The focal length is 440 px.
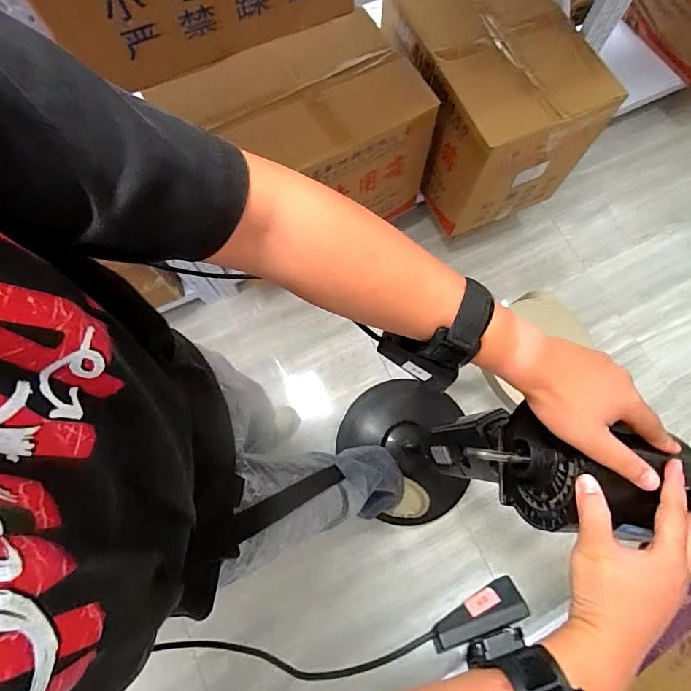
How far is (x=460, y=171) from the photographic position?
1.16m

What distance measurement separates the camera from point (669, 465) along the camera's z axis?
35.8 cm

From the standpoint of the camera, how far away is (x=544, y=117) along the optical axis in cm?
97.0

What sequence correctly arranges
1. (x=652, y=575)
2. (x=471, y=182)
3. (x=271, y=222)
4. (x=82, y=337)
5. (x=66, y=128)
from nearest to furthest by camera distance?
(x=66, y=128), (x=82, y=337), (x=271, y=222), (x=652, y=575), (x=471, y=182)

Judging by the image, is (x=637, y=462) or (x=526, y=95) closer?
(x=637, y=462)

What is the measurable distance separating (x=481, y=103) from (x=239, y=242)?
3.170 ft

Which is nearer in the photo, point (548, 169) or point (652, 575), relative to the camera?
point (652, 575)

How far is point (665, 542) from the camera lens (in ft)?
1.06

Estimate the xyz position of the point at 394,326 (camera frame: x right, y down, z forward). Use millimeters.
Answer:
(36, -15, 319)

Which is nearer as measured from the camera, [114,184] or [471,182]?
[114,184]

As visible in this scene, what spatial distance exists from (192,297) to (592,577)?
4.184 feet

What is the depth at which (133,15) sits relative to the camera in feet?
1.63

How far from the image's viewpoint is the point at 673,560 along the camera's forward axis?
31.4cm

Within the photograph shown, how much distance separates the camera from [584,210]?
1.61 m

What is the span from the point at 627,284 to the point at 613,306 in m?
0.12

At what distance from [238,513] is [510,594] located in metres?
0.34

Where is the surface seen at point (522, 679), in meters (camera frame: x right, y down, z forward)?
(0.110, 0.205, 0.285)

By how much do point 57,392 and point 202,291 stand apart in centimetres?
115.9

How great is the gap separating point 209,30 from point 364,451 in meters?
0.95

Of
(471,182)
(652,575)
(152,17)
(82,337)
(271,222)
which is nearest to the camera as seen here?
(82,337)

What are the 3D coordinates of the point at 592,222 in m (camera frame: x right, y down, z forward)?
(0.951, -0.471, 1.597)

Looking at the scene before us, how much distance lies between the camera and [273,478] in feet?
2.17

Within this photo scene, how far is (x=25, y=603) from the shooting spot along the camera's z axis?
0.693 feet
